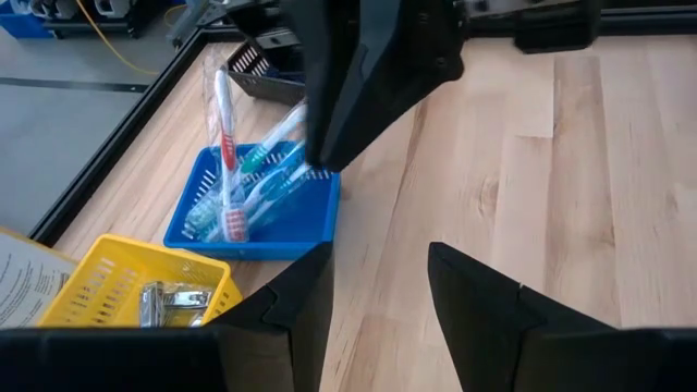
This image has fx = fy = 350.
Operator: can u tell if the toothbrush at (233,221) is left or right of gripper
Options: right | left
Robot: left
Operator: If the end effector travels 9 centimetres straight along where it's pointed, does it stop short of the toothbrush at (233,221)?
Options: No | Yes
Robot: Yes
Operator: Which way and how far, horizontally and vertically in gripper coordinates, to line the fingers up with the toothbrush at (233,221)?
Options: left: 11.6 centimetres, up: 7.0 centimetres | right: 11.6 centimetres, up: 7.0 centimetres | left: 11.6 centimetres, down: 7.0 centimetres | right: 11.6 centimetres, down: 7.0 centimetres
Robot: left: 11.6 centimetres, down: 7.0 centimetres
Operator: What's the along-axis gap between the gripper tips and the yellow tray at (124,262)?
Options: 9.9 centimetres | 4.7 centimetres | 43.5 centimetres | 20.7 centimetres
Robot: 20.7 centimetres
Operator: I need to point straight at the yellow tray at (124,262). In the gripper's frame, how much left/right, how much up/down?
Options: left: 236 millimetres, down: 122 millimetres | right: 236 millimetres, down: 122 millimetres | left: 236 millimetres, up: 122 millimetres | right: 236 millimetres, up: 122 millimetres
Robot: left: 236 millimetres, down: 122 millimetres
